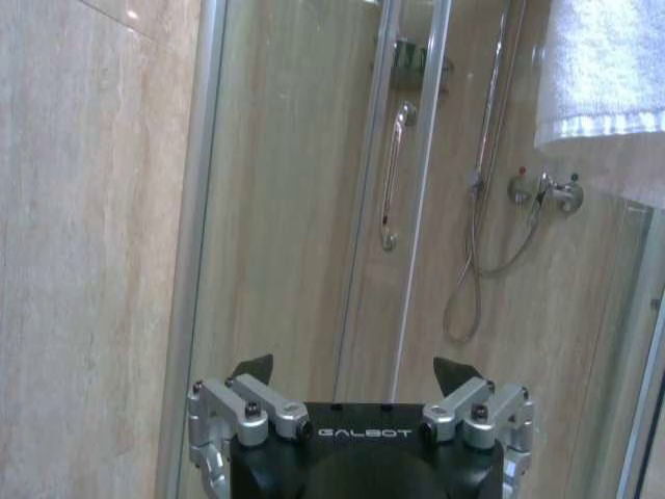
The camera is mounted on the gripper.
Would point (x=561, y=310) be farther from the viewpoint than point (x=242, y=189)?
Yes
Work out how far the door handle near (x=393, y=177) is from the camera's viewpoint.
Around 47.4cm
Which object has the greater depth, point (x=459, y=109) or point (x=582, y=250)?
Point (x=459, y=109)
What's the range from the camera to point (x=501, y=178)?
Around 115.2cm
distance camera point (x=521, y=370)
Around 111.1cm
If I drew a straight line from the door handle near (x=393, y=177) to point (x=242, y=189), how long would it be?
Around 31.4cm
